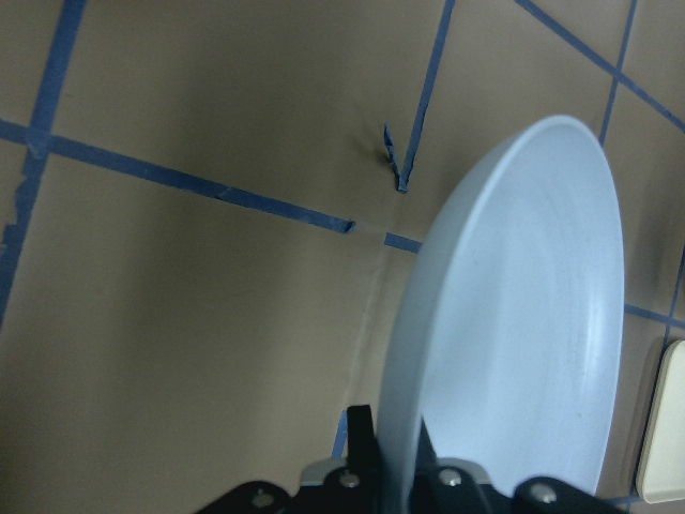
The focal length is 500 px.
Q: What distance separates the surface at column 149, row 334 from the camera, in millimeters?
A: Close to 301 mm.
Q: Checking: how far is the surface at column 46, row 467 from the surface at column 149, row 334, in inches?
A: approx 3.5 in
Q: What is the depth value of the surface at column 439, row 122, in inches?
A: Depth: 15.9 in.
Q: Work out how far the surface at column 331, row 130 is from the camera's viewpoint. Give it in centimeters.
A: Its depth is about 35.1 cm.
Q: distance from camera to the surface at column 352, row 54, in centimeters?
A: Depth: 35.4 cm.
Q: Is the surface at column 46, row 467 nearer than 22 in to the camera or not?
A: Yes
